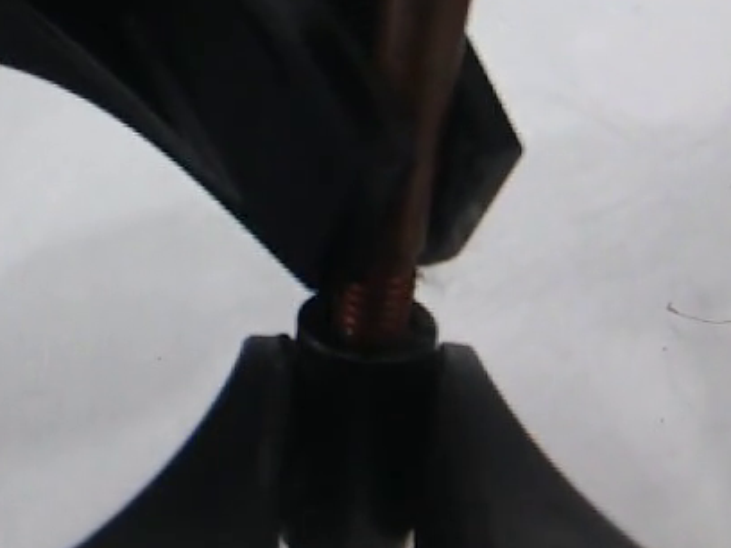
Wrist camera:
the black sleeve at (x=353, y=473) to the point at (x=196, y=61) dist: 6 centimeters
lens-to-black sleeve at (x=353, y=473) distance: 12 centimeters
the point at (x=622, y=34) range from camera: 35 centimeters
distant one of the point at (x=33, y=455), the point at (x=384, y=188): the point at (x=33, y=455)
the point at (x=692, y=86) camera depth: 32 centimeters
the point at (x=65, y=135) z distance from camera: 48 centimeters
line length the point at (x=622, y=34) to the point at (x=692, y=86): 4 centimeters
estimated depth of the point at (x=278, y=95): 9 centimeters
